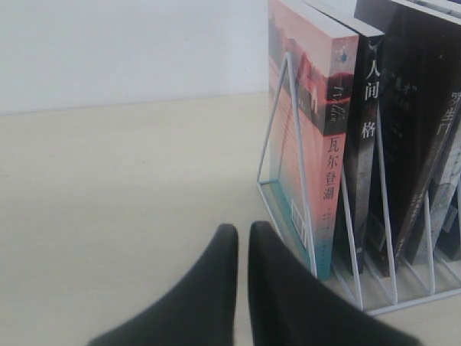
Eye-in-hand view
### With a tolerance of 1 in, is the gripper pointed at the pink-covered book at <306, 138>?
no

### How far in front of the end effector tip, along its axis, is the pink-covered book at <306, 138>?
I'd say 193 mm.

